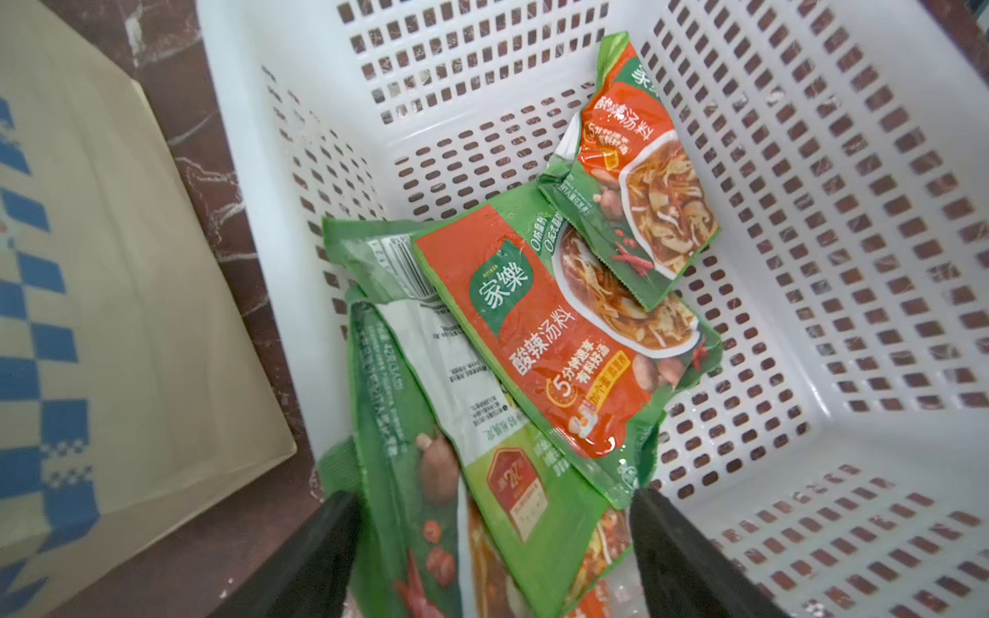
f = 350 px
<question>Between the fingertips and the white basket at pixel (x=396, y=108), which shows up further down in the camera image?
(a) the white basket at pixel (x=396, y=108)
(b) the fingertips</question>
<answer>(b)</answer>
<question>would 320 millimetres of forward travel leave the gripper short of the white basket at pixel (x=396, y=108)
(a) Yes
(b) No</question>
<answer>(b)</answer>
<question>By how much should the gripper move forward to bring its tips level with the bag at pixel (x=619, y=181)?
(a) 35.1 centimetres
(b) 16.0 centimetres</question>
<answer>(b)</answer>
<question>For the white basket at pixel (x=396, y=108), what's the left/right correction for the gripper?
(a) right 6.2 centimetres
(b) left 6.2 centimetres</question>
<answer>(b)</answer>
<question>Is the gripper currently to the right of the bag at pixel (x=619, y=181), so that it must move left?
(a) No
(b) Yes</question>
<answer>(a)</answer>
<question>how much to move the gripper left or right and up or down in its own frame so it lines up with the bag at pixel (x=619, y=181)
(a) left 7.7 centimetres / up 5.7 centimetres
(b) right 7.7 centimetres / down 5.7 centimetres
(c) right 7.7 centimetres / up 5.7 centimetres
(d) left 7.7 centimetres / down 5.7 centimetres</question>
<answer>(c)</answer>
